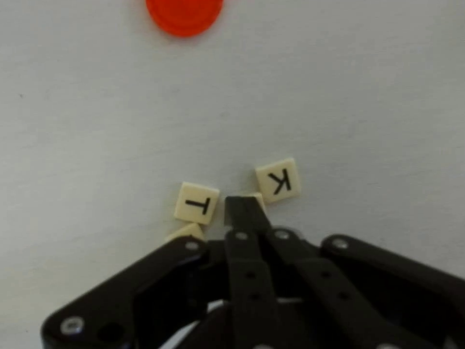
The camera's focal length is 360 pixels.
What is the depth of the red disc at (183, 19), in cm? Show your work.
Physical size ≈ 2.8 cm
Endpoints: (151, 19), (217, 19)
Size in the image = 217 - 151 = 66 px
Depth = focal length · physical size / size in the image = 360 · 2.8 / 66 = 15.3 cm
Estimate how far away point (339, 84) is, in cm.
16.2
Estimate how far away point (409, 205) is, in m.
0.18
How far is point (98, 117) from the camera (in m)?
0.16
